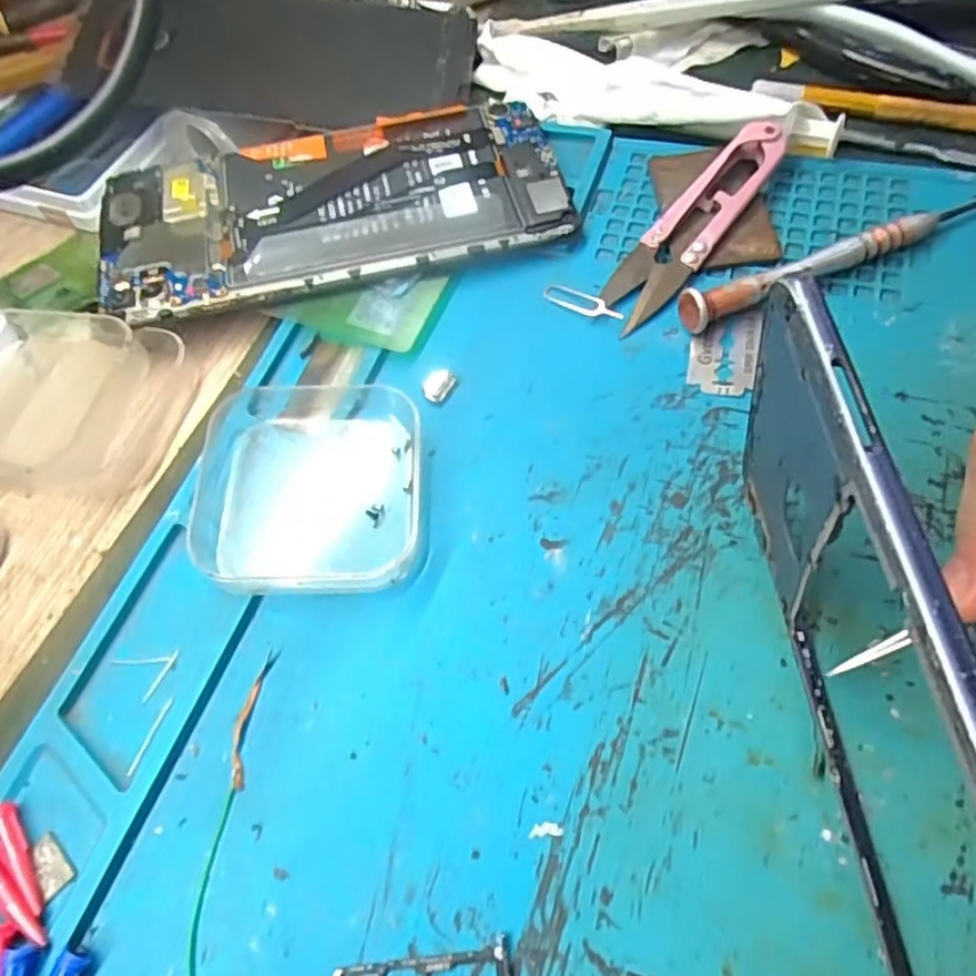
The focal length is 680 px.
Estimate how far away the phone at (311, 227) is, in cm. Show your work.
Edges: (97, 256), (559, 166)
Actual size across the view ≈ 17.6 cm
Size in the image = √((559 - 97)² + (256 - 166)²) = 471 px
Distance from the camera = focal length × actual size / size in the image = 680 × 17.6 / 471 = 25.4 cm
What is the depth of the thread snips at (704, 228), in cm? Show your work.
Edges: (781, 123), (608, 306)
Actual size across the view ≈ 8.8 cm
Size in the image = √((781 - 608)² + (306 - 123)²) = 252 px
Distance from the camera = focal length × actual size / size in the image = 680 × 8.8 / 252 = 23.7 cm
